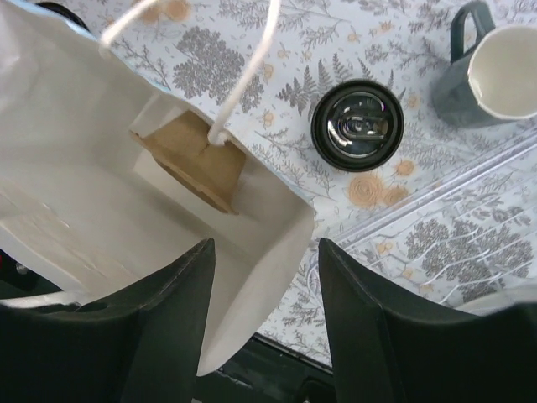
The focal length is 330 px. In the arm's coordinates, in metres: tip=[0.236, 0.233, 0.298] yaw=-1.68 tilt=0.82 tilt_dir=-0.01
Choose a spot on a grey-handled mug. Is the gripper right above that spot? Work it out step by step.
Grey-handled mug: pixel (487, 88)
Spot straight below the gripper: (291, 208)
Error right in the picture ≈ 0.190 m
Error up in the picture ≈ 0.121 m
Picture right, in the arm's axes = (cos(yaw), sin(yaw)) = (cos(-1.68), sin(-1.68)) = (-0.109, -0.994)
Picture up, in the arm's axes = (-sin(yaw), cos(yaw)) = (0.994, -0.109)
Move = error right × picture right + error up × picture up = 0.190 × (-0.109, -0.994) + 0.121 × (0.994, -0.109) = (0.100, -0.202) m
Target = tip + move = (0.236, 0.233) + (0.100, -0.202) = (0.336, 0.031) m
Distance to move = √(0.100² + (-0.202)²) = 0.225 m
Lined up (within 0.02 m)? 0.225 ≥ 0.02, so no
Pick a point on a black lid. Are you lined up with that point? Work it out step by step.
Black lid: pixel (357, 123)
Spot straight below the gripper: (291, 208)
Error right in the picture ≈ 0.066 m
Error up in the picture ≈ 0.087 m
Picture right, in the arm's axes = (cos(yaw), sin(yaw)) = (cos(-1.68), sin(-1.68)) = (-0.109, -0.994)
Picture up, in the arm's axes = (-sin(yaw), cos(yaw)) = (0.994, -0.109)
Move = error right × picture right + error up × picture up = 0.066 × (-0.109, -0.994) + 0.087 × (0.994, -0.109) = (0.079, -0.075) m
Target = tip + move = (0.236, 0.233) + (0.079, -0.075) = (0.315, 0.158) m
Distance to move = √(0.079² + (-0.075)²) = 0.109 m
Lined up (within 0.02 m)? 0.109 ≥ 0.02, so no
